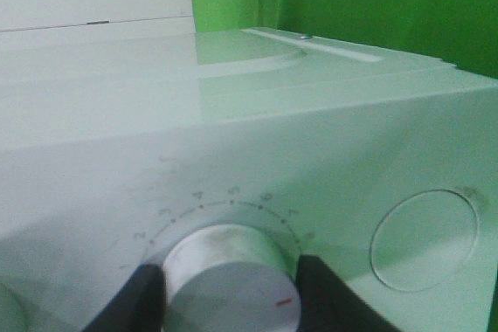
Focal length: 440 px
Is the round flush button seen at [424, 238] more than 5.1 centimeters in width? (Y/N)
N
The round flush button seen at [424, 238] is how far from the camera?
approx. 0.127 meters
